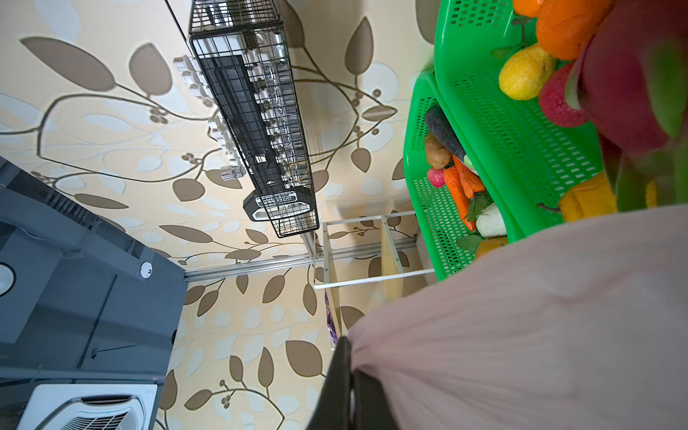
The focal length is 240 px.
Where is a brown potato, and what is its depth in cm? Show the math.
Pixel: (438, 156)
Opposite edges: (424, 141), (445, 165)
Size in pixels = √((445 − 424)² + (165 − 141)²) = 32 px
True size ≈ 6.5 cm
Distance = focal length × true size / size in pixels = 240 × 6.5 / 32 = 48.8 cm
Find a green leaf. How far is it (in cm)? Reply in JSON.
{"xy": [467, 242], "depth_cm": 48.6}
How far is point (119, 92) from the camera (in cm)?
41.0
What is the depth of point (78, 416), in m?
1.482
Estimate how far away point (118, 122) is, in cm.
44.9
